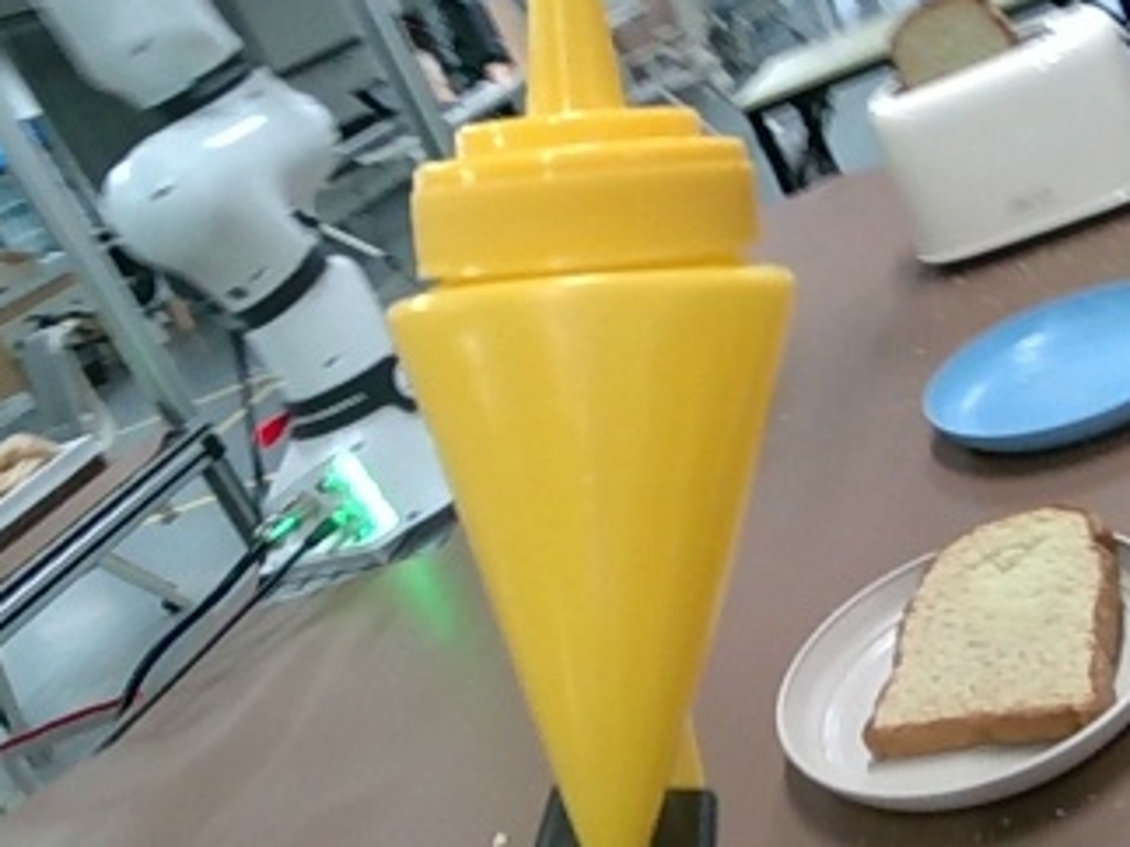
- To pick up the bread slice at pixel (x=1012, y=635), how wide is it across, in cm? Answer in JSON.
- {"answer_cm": 10.7}
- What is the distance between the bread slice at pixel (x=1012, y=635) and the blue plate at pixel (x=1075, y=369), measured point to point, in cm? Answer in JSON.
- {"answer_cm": 31.5}
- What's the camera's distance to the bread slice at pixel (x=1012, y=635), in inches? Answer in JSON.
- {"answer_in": 24.8}
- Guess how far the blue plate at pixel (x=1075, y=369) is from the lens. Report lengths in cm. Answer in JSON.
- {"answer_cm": 90.2}
